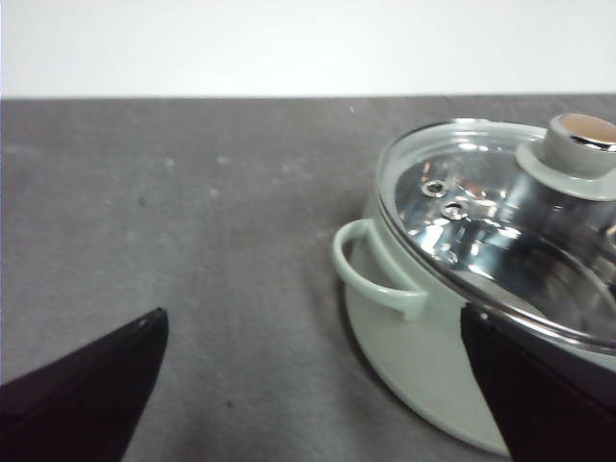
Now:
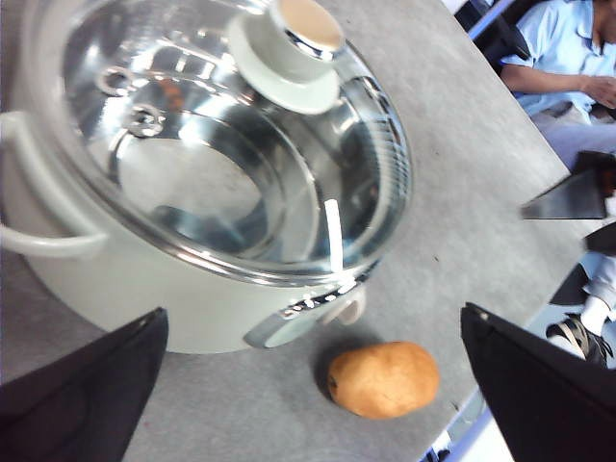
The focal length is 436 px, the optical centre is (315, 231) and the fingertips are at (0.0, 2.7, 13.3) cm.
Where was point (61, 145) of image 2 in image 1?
[398, 227]
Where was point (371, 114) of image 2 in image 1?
out of view
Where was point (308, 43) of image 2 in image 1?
[594, 141]
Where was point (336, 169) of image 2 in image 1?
out of view
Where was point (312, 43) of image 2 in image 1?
[598, 141]
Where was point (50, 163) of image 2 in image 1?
[389, 242]
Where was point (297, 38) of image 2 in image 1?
[583, 139]
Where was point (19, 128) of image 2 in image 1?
[370, 227]
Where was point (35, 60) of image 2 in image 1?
[382, 183]
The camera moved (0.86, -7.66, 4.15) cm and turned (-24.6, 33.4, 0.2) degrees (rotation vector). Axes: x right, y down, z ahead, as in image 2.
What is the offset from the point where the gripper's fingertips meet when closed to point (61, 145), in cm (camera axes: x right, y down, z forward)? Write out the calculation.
In image 1: (398, 227)
Lens distortion: small
Without the rotation = (398, 227) rotated by (24.6, -33.4, -0.2) degrees = (123, 13)
Disparity in y = 13 − 145 = -132 px
Pixels from centre = 13 − 231 = -218 px
Depth = (focal length × move down − pixels from centre × move ahead) ÷ disparity = (436 × (-7.66) − (-218) × 4.15) ÷ (-132) = (-3339.76 − (-904.7)) ÷ (-132) = -2435.06 ÷ (-132) = 18.4 cm
Right of the camera = (x − centre x) × depth ÷ focal length = (61 − 315) × 18.4 ÷ 436 = -10.7 cm
Down from the camera = (y − centre y) × depth ÷ focal length = (145 − 231) × 18.4 ÷ 436 = -3.6 cm
Offset = (right, down, depth) − fingertips = (-10.7, -3.6, 18.4) − (0.0, 2.7, 13.3) = (-10.7, -6.3, 5.1) cm
Between the fingers? no
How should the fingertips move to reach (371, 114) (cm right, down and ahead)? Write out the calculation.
In image 1: out of view, so can't triangulate
Depth ≈ 34.0 cm
Right of the camera = (x − centre x) × depth ÷ focal length = (371 − 315) × 34.0 ÷ 436 = 4.4 cm
Down from the camera = (y − centre y) × depth ÷ focal length = (114 − 231) × 34.0 ÷ 436 = -9.1 cm
Offset = (right, down, depth) − fingertips = (4.4, -9.1, 34.0) − (0.0, 2.7, 13.3) = (4.4, -11.8, 20.7) cm
Between the fingers? no
